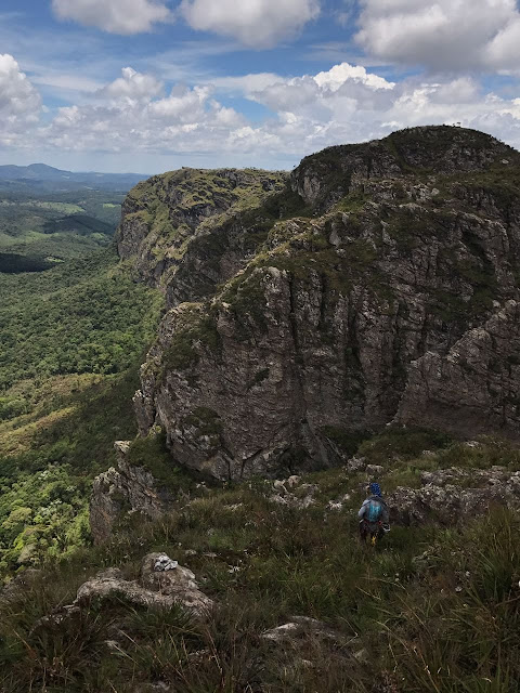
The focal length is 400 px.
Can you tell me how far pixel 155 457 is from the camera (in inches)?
1592

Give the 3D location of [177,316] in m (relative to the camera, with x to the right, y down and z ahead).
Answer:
(-11.36, -4.08, 55.25)

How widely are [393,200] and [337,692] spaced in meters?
46.4

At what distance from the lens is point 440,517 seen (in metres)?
13.9

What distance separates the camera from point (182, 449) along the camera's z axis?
130 ft

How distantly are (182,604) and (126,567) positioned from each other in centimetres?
312

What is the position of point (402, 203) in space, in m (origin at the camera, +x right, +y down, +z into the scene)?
(15.36, -15.48, 43.47)

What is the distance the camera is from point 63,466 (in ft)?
243

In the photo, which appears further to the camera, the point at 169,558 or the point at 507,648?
the point at 169,558

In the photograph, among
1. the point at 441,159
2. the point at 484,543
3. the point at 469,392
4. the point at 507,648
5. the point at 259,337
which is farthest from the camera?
the point at 441,159

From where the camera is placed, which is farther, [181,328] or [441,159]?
[441,159]

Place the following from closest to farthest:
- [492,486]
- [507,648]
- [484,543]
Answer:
[507,648] → [484,543] → [492,486]

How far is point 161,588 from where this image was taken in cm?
848

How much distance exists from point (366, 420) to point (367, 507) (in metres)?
27.1

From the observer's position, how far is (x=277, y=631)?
22.1 feet

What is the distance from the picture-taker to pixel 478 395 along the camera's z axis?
32.8 metres

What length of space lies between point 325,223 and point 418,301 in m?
14.0

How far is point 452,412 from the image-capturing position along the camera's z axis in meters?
33.4

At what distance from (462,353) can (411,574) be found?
93.9 feet

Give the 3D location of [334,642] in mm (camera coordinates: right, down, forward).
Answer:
(1222, 4881, 6641)

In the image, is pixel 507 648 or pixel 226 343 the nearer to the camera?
pixel 507 648

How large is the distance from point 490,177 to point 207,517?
50587 mm

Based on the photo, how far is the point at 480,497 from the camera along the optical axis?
1424 cm
